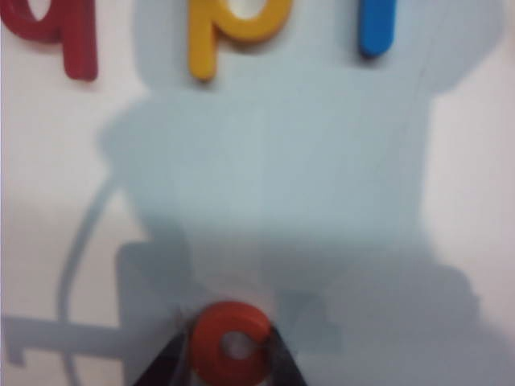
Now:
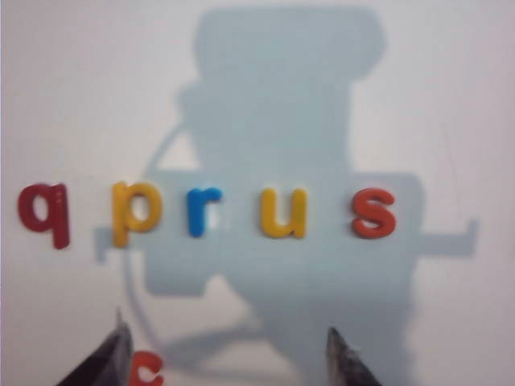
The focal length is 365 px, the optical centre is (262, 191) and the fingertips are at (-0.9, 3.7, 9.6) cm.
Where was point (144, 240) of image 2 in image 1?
[251, 71]
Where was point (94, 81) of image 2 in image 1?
out of view
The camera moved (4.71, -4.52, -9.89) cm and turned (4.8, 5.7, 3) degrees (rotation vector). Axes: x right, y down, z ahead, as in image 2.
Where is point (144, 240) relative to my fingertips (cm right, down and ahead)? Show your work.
Same point in image 1: (251, 71)
Lens distortion: small
With the camera's turn undone = (251, 71) rotated by (-4.8, -5.7, -3) degrees = (210, 105)
Disparity in y = 105 − 240 = -135 px
Pixels from centre = 105 − 191 = -86 px
Depth = (focal length × move down − pixels from centre × move ahead) ÷ disparity = (365 × (-4.52) − (-86) × (-9.89)) ÷ (-135) = (-1649.8 − 850.54) ÷ (-135) = -2500.34 ÷ (-135) = 18.5 cm
Right of the camera = (x − centre x) × depth ÷ focal length = (144 − 262) × 18.5 ÷ 365 = -6.0 cm
Down from the camera = (y − centre y) × depth ÷ focal length = (240 − 191) × 18.5 ÷ 365 = 2.5 cm
From the fingertips = (right, down, depth) − fingertips = (-6.0, 2.5, 18.5) − (-0.9, 3.7, 9.6) = (-5.1, -1.2, 8.9) cm
Between the fingers? no
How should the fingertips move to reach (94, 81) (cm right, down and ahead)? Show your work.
Same point in image 1: out of view, so can't triangulate
Depth by eye ≈ 17.3 cm
Right of the camera = (x − centre x) × depth ÷ focal length = (94 − 262) × 17.3 ÷ 365 = -8.0 cm
Down from the camera = (y − centre y) × depth ÷ focal length = (81 − 191) × 17.3 ÷ 365 = -5.2 cm
From the fingertips = (right, down, depth) − fingertips = (-8.0, -5.2, 17.3) − (-0.9, 3.7, 9.6) = (-7.1, -8.9, 7.7) cm
Between the fingers? no
